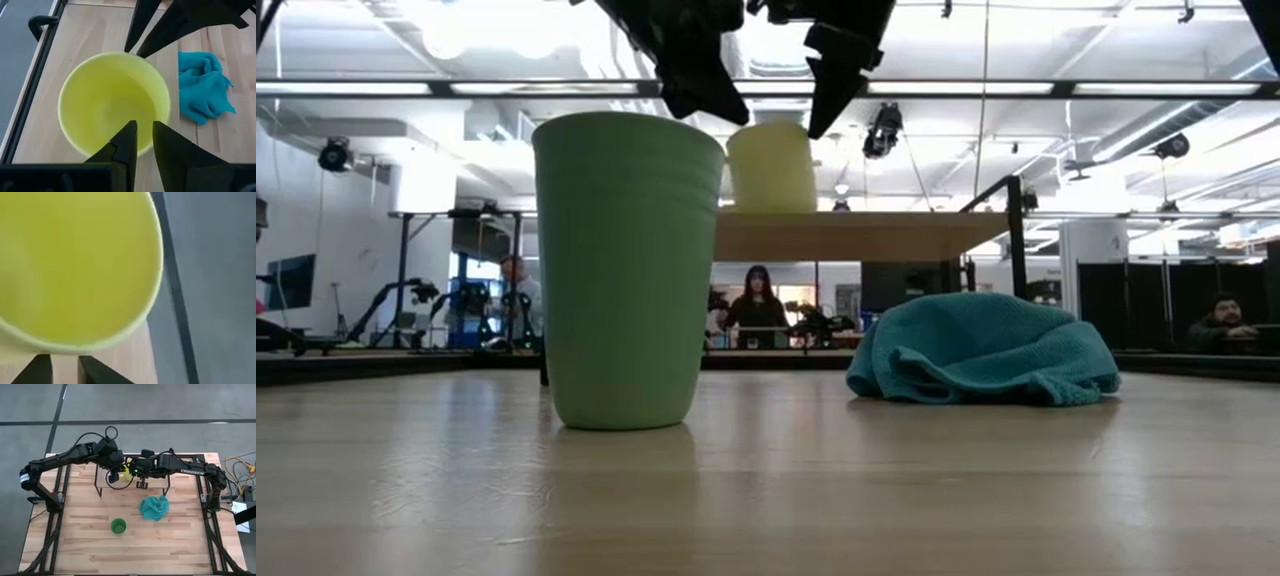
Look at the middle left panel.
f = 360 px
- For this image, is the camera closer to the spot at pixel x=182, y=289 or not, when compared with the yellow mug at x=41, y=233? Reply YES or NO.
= NO
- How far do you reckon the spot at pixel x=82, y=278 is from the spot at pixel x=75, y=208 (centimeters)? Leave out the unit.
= 2.9
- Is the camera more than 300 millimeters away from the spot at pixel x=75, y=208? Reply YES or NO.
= NO
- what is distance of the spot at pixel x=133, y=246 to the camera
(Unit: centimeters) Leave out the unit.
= 14.1
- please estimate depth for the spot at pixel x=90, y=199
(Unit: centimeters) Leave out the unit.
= 14.6
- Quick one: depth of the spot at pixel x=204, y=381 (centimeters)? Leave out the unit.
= 186.1
